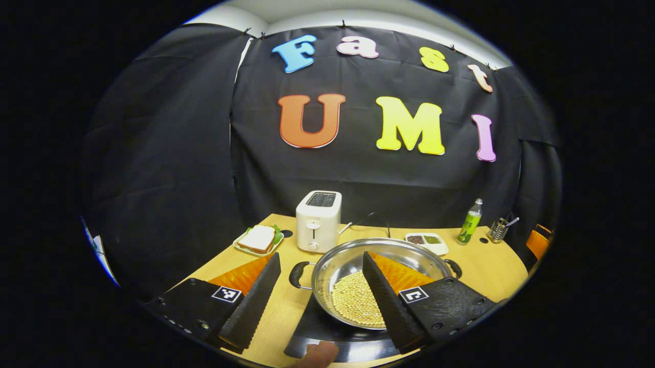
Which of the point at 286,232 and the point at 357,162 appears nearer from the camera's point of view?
the point at 286,232

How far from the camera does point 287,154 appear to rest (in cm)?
72.9

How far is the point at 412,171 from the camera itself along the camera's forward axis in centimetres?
68.2

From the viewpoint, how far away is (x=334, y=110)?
66.6cm

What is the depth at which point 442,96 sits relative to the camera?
0.575 meters

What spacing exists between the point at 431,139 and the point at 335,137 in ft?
1.548

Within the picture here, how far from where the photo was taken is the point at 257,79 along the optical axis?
24.75 inches

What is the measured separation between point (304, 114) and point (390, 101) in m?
0.411

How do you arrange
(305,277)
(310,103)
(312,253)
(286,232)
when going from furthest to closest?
1. (310,103)
2. (286,232)
3. (312,253)
4. (305,277)

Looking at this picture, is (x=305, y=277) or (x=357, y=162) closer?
(x=305, y=277)

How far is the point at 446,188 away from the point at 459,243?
315 millimetres

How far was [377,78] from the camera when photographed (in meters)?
0.600

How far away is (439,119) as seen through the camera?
2.005 ft

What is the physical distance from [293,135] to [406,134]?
52.9 centimetres

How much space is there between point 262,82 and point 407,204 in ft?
3.273

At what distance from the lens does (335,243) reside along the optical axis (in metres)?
0.473

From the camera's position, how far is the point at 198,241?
50.6 cm

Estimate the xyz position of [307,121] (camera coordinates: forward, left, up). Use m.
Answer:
(0.693, 0.082, 0.338)

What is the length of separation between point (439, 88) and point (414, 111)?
272 mm

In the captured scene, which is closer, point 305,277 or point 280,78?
point 305,277

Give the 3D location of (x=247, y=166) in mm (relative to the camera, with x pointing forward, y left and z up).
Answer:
(723, 376, 113)

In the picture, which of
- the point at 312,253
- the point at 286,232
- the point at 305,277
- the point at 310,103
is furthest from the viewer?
the point at 310,103

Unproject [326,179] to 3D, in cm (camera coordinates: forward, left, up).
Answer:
(75.2, -0.4, 3.8)
